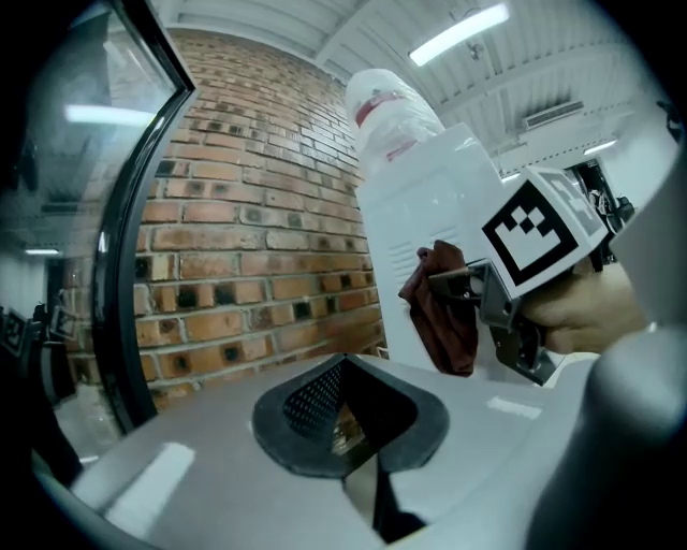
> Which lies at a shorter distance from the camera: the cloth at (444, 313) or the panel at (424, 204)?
cloth
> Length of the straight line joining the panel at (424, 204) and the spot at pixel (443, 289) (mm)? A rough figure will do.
162
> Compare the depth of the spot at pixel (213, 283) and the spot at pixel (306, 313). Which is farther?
spot at pixel (306, 313)
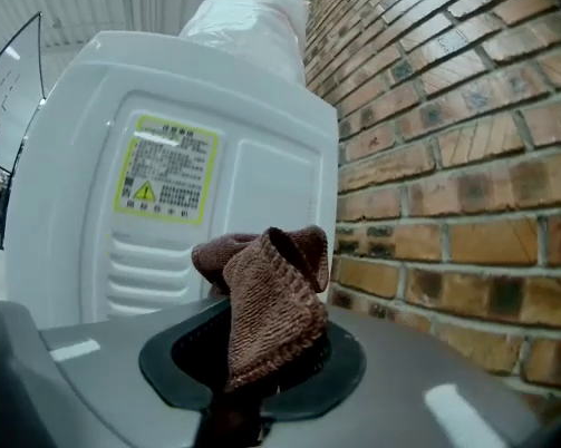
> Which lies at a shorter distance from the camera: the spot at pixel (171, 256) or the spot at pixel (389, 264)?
spot at pixel (171, 256)
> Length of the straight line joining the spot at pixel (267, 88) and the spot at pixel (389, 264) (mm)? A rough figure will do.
278
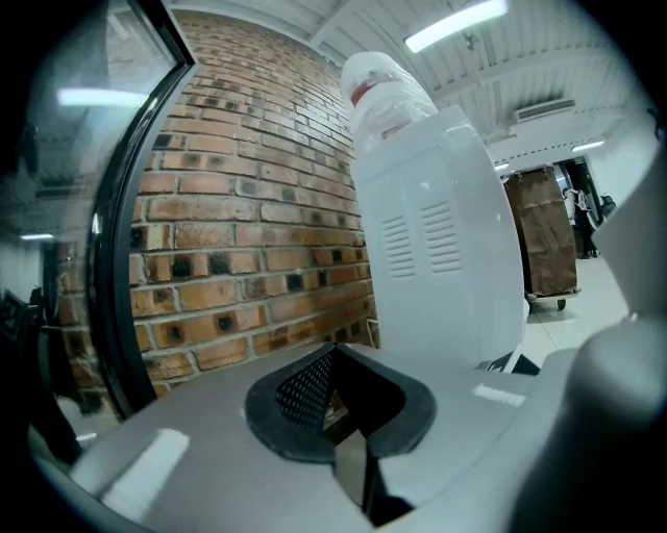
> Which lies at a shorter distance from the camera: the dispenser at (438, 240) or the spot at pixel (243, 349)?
dispenser at (438, 240)
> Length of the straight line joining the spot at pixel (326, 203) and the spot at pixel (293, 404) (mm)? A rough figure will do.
508
